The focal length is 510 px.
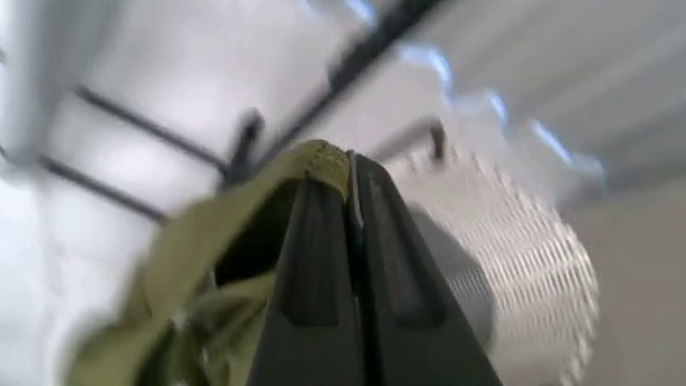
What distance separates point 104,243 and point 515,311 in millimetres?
628

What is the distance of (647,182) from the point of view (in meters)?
1.286

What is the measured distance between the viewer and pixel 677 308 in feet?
3.629

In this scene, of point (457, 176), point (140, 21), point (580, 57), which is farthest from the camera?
point (580, 57)

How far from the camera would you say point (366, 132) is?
44.09 inches

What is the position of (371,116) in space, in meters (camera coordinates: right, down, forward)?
(0.057, -0.171, 1.140)

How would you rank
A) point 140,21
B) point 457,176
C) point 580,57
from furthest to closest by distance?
point 580,57 → point 140,21 → point 457,176

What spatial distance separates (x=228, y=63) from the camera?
989 mm

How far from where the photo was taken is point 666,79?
3.802ft

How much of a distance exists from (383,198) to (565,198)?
4.633 ft

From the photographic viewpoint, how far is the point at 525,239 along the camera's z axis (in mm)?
710

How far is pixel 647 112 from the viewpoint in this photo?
125.5 centimetres

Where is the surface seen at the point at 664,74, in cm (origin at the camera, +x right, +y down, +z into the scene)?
(68.7, -25.7, 114.7)

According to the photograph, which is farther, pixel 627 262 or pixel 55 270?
pixel 627 262

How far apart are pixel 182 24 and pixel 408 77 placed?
1.796ft

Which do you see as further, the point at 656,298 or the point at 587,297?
the point at 656,298

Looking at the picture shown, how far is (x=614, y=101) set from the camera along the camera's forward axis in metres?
1.246

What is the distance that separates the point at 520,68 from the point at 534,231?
647mm

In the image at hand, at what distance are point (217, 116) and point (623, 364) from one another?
0.998 meters

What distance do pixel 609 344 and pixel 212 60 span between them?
1.053 meters

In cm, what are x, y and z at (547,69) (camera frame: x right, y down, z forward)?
(46.4, -28.6, 120.9)

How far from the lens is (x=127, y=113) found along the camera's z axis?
85.5cm

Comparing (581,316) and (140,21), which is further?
(140,21)
